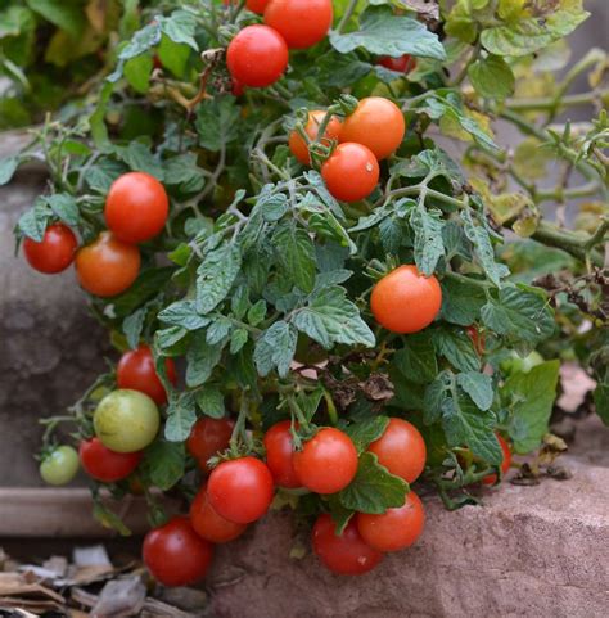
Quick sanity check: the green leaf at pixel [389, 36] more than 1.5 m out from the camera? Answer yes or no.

No

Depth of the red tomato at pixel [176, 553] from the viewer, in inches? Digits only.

23.7

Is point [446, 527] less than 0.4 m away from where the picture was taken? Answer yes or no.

No

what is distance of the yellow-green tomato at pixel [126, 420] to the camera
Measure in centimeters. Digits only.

58.4

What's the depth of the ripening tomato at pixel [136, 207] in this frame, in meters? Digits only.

0.594

